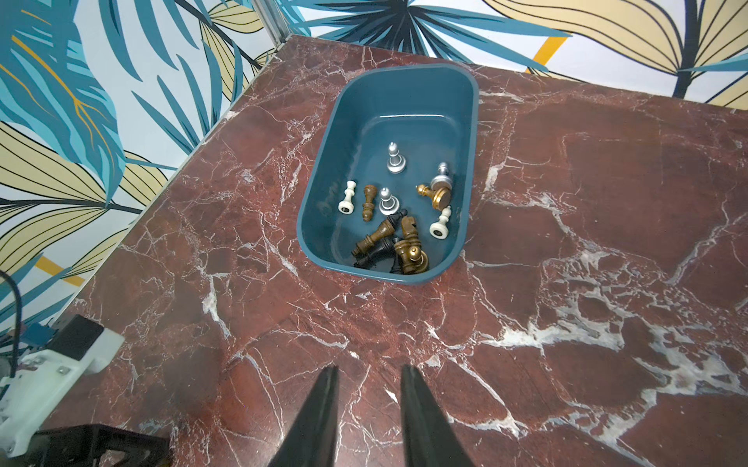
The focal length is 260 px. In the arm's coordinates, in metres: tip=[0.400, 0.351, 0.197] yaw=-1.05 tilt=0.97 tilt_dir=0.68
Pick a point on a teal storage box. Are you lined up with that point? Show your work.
Teal storage box: pixel (411, 106)
Where the gripper would land if lowered vertically: (409, 379)
Gap right in the image ≈ 0.027 m
Gap up in the image ≈ 0.308 m
Image right, in the arm's axes = (cos(yaw), sin(yaw)) = (cos(-1.05), sin(-1.05)) = (0.498, -0.867)
Image up, in the arm's axes = (-sin(yaw), cos(yaw)) = (0.867, 0.498)
Move = gap right × image right + gap up × image up = 0.027 × (0.498, -0.867) + 0.308 × (0.867, 0.498) = (0.280, 0.130) m
Target = tip + move = (0.400, 0.351) + (0.280, 0.130) = (0.680, 0.481) m
Distance to move = √(0.280² + 0.130²) = 0.309 m
Lined up (within 0.02 m)? 0.309 ≥ 0.02, so no
